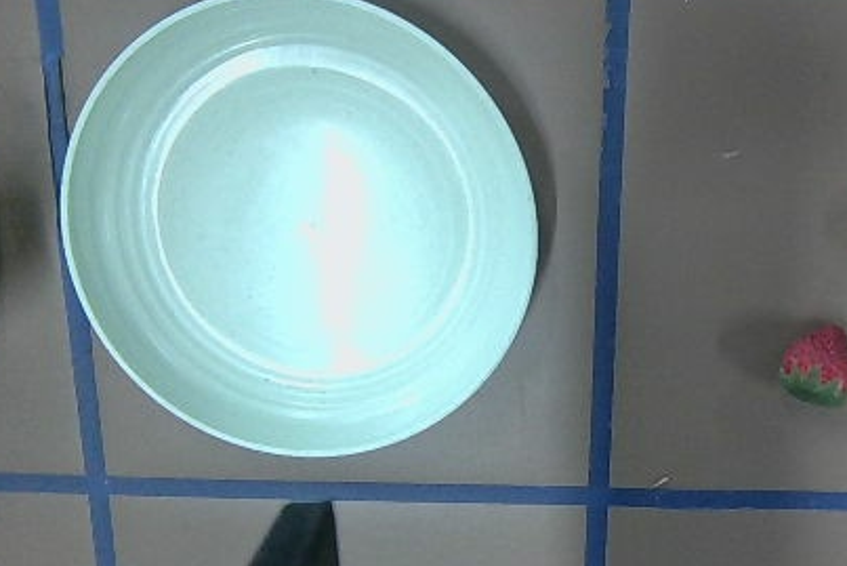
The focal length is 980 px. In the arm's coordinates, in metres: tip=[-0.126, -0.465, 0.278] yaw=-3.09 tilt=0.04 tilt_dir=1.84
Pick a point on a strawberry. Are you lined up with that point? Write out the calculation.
Strawberry: pixel (818, 375)
Spot straight below the gripper: (595, 211)
Gap right in the image ~ 0.096 m
Gap up in the image ~ -0.070 m
Image right, in the arm's axes = (cos(yaw), sin(yaw)) = (cos(-3.09), sin(-3.09)) = (-0.999, -0.052)
Image up, in the arm's axes = (-sin(yaw), cos(yaw)) = (0.052, -0.999)
Move = gap right * image right + gap up * image up = 0.096 * (-0.999, -0.052) + (-0.070) * (0.052, -0.999) = (-0.100, 0.065) m
New position = tip + move = (-0.126, -0.465) + (-0.100, 0.065) = (-0.226, -0.400) m
Distance to move = sqrt((-0.100)**2 + 0.065**2) = 0.119 m
Lined up (within 0.02 m)? 0.119 >= 0.02, so no
